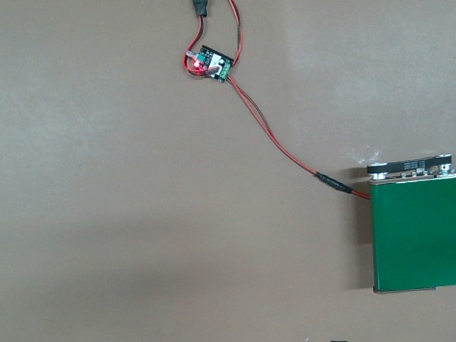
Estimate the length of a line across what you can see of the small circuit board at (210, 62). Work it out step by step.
Physical size ~ 5.0 cm
Endpoints: (196, 55), (228, 71)
Size in pixels = sqrt((228 - 196)**2 + (71 - 55)**2) = 36 px
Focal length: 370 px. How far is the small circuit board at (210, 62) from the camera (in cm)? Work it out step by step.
Distance from the camera = focal length * physical size / size in pixels = 370 * 5.0 / 36 = 51.4 cm
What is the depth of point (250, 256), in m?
0.58
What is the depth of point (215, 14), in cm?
52.3
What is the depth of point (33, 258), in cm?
59.8
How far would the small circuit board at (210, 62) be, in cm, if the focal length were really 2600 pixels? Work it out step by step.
Distance from the camera = focal length * physical size / size in pixels = 2600 * 5.0 / 36 = 361.1 cm
